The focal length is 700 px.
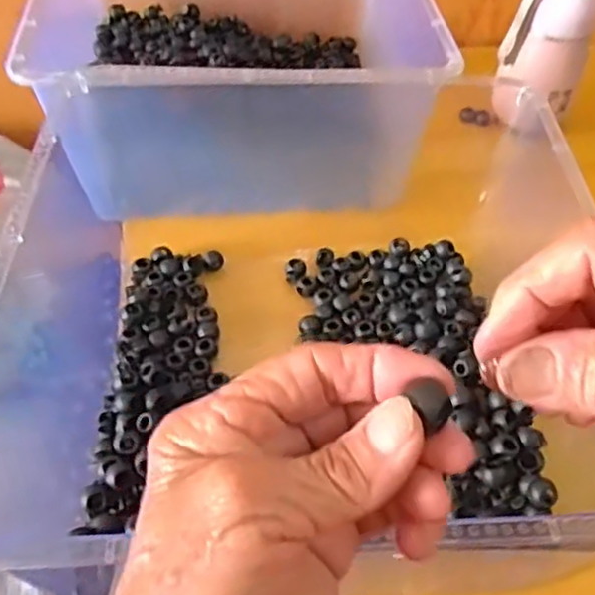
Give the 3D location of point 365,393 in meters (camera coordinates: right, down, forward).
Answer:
(0.021, 0.029, 0.214)

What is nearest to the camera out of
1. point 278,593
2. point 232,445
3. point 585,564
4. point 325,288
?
point 278,593

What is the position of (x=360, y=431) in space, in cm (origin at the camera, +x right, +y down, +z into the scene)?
(1.8, 3.8, 20.1)

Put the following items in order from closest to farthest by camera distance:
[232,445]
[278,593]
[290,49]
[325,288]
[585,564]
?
[278,593] → [232,445] → [585,564] → [325,288] → [290,49]

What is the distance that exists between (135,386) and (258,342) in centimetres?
9.7

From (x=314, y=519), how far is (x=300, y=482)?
0.010m

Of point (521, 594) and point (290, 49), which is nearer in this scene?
point (521, 594)

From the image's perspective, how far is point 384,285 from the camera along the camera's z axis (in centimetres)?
50.5

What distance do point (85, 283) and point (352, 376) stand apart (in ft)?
1.264

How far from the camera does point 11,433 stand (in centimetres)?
51.0

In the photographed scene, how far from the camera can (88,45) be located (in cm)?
62.4

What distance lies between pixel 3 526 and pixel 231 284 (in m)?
0.224

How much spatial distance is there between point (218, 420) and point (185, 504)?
0.083 ft

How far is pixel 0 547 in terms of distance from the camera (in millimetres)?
485

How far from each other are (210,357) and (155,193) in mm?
142

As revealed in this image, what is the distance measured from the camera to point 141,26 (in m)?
0.662

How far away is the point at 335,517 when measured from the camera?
18.9 centimetres

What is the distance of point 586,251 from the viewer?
0.180 m

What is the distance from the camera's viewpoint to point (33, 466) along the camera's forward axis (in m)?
0.516

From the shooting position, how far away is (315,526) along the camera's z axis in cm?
18.6

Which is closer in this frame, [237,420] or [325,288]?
[237,420]

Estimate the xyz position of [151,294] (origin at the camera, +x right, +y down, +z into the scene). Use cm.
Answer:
(-10.1, -0.2, 49.2)

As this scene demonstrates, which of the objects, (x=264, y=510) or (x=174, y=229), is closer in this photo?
(x=264, y=510)
